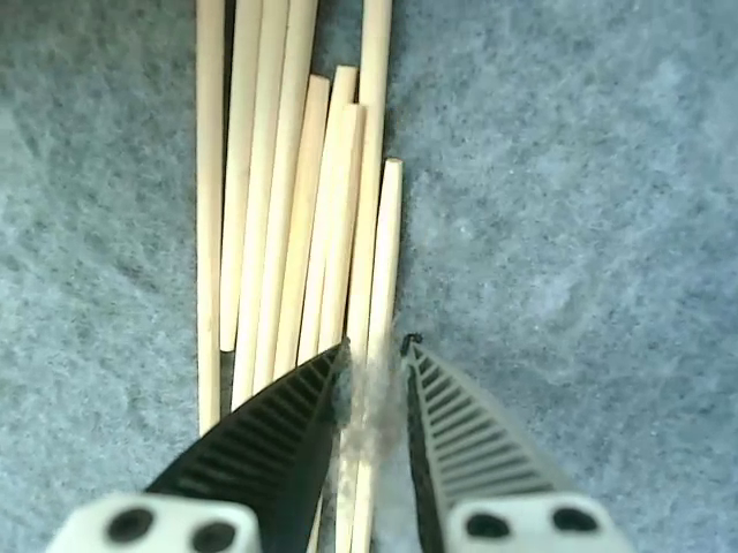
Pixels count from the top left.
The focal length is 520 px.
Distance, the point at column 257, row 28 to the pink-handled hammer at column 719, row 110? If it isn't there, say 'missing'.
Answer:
missing
Where in the image do you see the grey carpet, and how far from the camera (in mm)? If it isn't there, say 'missing'.
Answer:
column 577, row 207, 122mm
Need depth of the point at column 615, row 46 from the camera.
Answer:
~109mm
depth of the point at column 15, row 459 relative to the point at column 287, row 295, how much more
Answer:
~34mm
Point to any loose chopsticks, then give the depth in mm. If it isn't there, say 'missing'.
Answer:
column 302, row 220, 126mm
